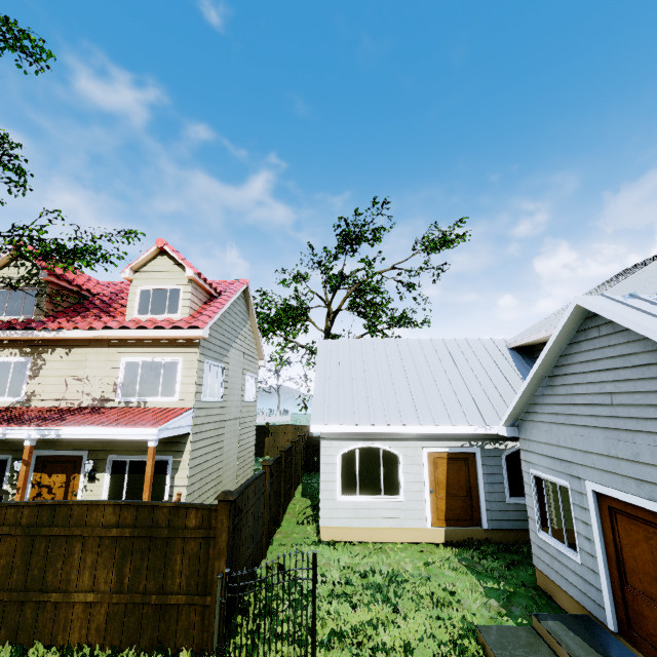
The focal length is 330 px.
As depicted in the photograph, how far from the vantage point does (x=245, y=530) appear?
282 inches

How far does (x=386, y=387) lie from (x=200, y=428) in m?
6.32

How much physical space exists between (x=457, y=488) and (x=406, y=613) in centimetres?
438

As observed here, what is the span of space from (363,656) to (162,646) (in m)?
3.40

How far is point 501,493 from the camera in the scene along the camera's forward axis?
9789mm

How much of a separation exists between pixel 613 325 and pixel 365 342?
29.6ft

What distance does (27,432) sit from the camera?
824 cm

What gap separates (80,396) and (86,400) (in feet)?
0.81

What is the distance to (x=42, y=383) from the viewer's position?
1055 centimetres

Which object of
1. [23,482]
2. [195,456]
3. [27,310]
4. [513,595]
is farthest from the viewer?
[27,310]

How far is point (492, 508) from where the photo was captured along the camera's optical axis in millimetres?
9695

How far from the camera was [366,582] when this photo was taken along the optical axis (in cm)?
785

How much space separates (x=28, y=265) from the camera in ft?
37.7

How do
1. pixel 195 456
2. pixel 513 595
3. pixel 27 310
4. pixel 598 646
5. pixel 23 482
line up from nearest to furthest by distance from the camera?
pixel 598 646, pixel 513 595, pixel 23 482, pixel 195 456, pixel 27 310

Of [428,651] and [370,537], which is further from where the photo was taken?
[370,537]

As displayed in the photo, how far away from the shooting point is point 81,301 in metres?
12.1

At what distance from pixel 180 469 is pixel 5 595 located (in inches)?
170

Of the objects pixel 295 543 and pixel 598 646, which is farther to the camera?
pixel 295 543

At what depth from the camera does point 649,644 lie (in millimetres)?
4750

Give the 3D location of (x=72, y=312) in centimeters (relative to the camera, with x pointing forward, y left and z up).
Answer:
(1148, 895, 56)

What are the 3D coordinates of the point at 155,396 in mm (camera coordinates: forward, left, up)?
(10406, 5480, -2163)

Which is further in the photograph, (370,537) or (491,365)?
(491,365)

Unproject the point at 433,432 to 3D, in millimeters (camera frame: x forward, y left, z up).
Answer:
(9758, -3126, -3095)
